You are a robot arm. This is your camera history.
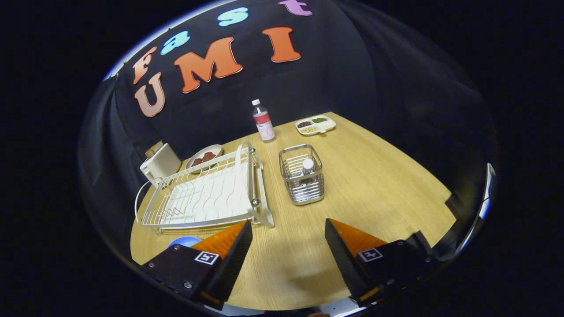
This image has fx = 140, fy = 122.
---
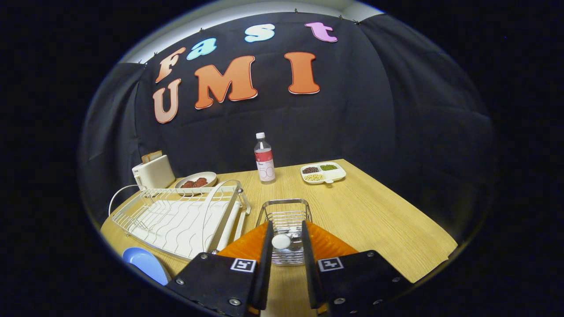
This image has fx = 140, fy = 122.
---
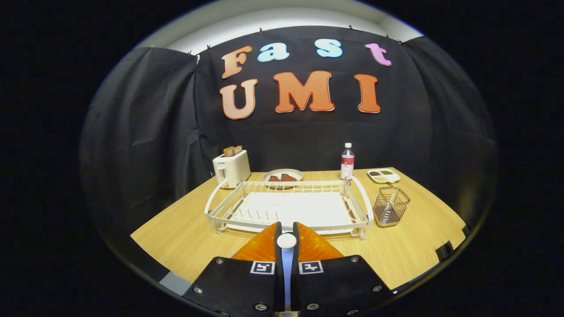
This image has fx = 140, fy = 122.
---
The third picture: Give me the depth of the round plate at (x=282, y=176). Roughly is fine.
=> 0.72 m or so.
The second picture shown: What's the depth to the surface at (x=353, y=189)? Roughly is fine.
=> It's about 0.38 m away.
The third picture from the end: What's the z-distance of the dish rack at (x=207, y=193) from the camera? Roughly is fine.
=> Roughly 0.38 m.
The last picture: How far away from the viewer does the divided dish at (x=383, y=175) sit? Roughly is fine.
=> Looks like 0.59 m.
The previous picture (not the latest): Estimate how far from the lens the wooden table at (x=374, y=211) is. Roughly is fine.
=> Close to 0.27 m.
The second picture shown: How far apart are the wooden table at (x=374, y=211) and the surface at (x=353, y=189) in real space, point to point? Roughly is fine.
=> Around 0.12 m, point to point.
